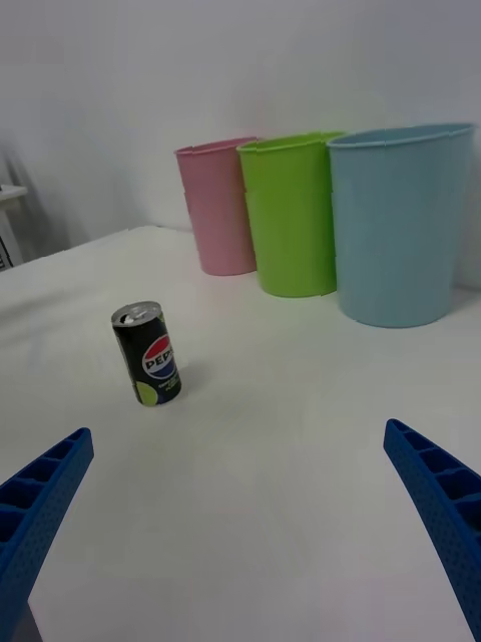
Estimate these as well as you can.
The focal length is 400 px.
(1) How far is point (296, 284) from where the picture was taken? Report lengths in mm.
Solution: 611
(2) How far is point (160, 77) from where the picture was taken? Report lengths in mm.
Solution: 875
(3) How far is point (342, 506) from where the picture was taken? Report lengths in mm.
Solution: 293
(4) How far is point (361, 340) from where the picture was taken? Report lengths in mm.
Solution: 488
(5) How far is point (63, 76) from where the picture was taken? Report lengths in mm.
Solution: 1215
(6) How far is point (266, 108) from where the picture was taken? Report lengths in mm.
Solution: 698
